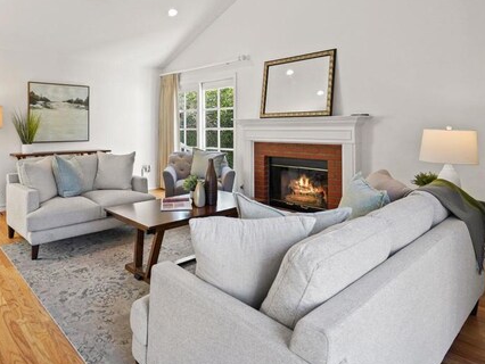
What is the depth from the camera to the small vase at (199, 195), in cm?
331.2
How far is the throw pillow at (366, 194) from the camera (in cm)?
203.3
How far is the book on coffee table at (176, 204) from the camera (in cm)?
334.8
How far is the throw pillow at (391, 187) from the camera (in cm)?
235.4
